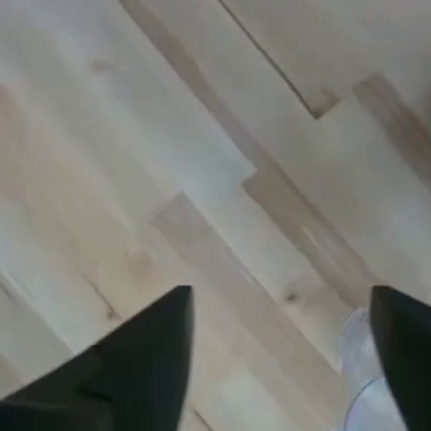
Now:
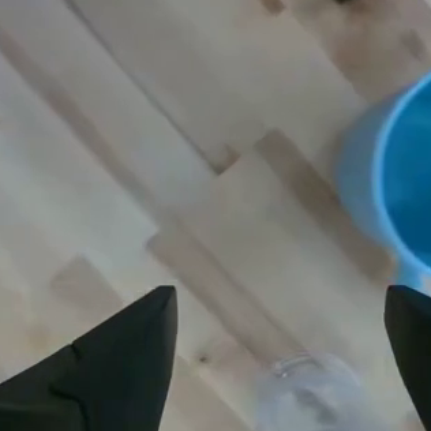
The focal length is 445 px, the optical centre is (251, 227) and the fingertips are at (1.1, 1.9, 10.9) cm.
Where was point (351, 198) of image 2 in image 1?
out of view
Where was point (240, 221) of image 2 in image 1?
[335, 165]
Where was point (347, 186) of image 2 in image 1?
out of view
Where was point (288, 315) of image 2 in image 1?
[377, 260]
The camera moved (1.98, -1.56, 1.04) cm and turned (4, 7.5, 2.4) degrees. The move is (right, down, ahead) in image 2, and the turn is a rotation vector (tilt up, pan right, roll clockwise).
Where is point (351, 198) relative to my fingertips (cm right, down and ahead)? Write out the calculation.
In image 1: out of view, so can't triangulate
Depth by eye ≈ 21.2 cm
Right of the camera = (x - centre x) · depth / focal length = (351 - 251) · 21.2 / 445 = 4.8 cm
Down from the camera = (y - centre y) · depth / focal length = (198 - 227) · 21.2 / 445 = -1.4 cm
From the fingertips = (right, down, depth) - fingertips = (4.8, -1.4, 21.2) - (1.1, 1.9, 10.9) = (3.7, -3.3, 10.3) cm
Between the fingers? no
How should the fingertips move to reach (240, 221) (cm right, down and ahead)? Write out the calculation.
In image 1: (335, 165)
Lens distortion: small
With the camera's turn undone = (335, 165) rotated by (-4, -7.5, -2.4) degrees = (273, 195)
Parallax in x = 273 - 240 = 33 px
Pixels from centre = 273 - 251 = 22 px
Depth = (focal length · move right - pixels from centre · move ahead) / parallax = (445 · 1.98 - 22 · 1.04) / 33 = (881.1 - 22.88) / 33 = 858.22 / 33 = 26.0 cm
Right of the camera = (x - centre x) · depth / focal length = (240 - 251) · 26.0 / 445 = -0.6 cm
Down from the camera = (y - centre y) · depth / focal length = (221 - 227) · 26.0 / 445 = -0.4 cm
From the fingertips = (right, down, depth) - fingertips = (-0.6, -0.4, 26.0) - (1.1, 1.9, 10.9) = (-1.7, -2.3, 15.1) cm
Between the fingers? no
